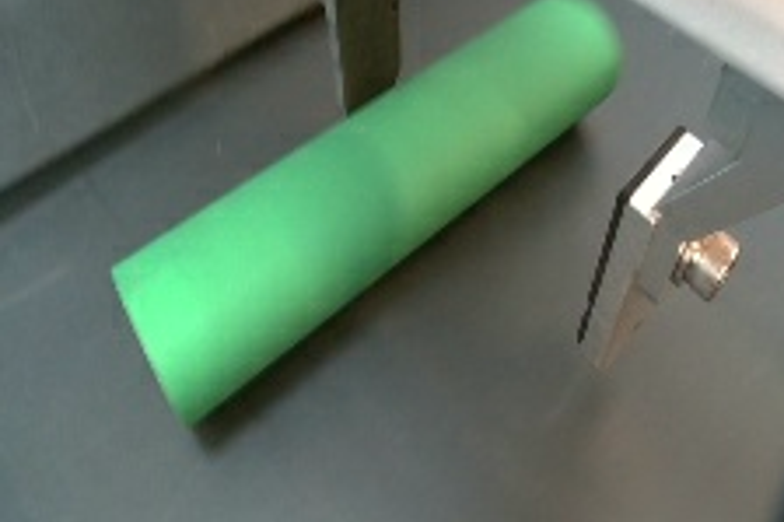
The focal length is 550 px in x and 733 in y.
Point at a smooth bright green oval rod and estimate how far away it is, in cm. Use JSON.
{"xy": [215, 299], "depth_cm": 12.3}
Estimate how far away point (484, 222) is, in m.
0.17
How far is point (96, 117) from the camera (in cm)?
18.1
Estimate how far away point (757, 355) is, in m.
0.15
